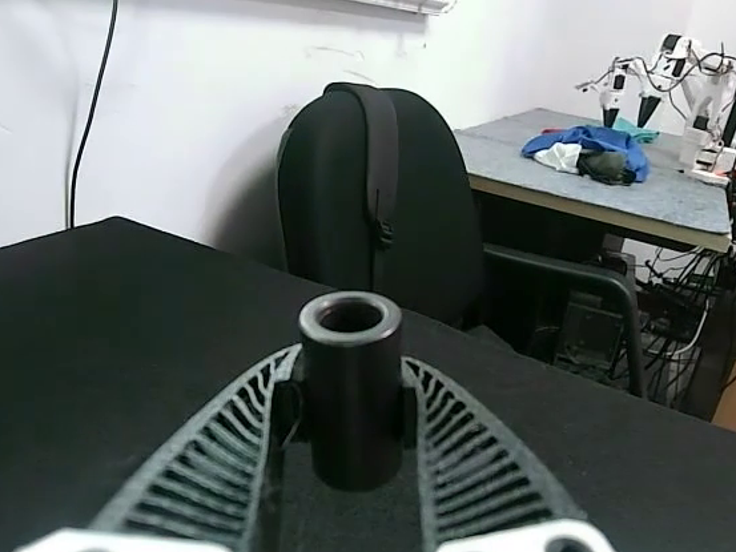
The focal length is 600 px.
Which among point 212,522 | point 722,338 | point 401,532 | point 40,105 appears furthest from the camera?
point 722,338

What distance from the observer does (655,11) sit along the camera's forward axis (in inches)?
66.07

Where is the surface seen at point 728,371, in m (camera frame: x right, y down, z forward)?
(0.721, 0.192, 1.180)

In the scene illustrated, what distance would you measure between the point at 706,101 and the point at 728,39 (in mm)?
588

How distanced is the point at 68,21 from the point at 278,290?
1.058 feet

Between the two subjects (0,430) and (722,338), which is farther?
(722,338)

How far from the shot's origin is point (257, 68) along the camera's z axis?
31.03 inches

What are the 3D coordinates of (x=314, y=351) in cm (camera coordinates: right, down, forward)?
(-1.0, 1.5, 11.8)

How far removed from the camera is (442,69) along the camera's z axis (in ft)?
4.111

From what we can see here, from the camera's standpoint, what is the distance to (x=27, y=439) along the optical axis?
318mm

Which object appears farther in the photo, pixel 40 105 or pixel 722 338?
pixel 722 338

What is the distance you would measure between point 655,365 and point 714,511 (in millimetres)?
1362

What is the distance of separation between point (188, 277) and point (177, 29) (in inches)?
12.77

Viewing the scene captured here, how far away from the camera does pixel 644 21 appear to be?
1.700 m

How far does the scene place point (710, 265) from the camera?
1.389 meters

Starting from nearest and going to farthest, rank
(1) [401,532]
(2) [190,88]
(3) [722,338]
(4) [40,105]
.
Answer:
(1) [401,532] < (4) [40,105] < (2) [190,88] < (3) [722,338]

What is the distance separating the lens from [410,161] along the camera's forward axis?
83.1cm

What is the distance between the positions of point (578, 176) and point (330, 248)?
588 millimetres

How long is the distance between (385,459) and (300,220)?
1.863ft

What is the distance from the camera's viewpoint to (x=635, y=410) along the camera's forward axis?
1.281 ft

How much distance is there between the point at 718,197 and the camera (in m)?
1.021

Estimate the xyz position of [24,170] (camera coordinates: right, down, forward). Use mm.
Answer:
(-314, -96, 564)
